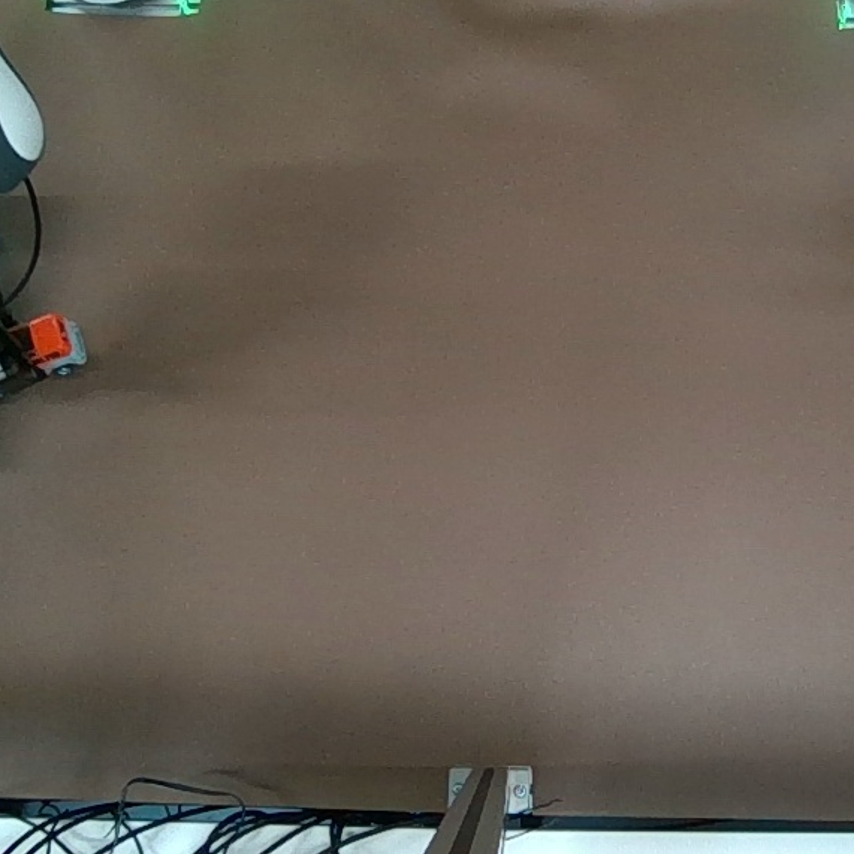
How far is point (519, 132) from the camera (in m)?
1.195
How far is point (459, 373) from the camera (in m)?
1.098
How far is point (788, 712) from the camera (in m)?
0.983
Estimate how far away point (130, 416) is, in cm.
108.4
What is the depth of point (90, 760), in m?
0.968
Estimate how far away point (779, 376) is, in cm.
109.5
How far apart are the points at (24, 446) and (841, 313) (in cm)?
92.7
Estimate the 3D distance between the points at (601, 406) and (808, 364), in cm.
23.9
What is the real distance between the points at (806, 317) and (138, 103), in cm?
84.9
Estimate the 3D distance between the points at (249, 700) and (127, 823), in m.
0.157
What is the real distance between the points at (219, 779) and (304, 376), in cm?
42.1
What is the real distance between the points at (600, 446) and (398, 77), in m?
0.527
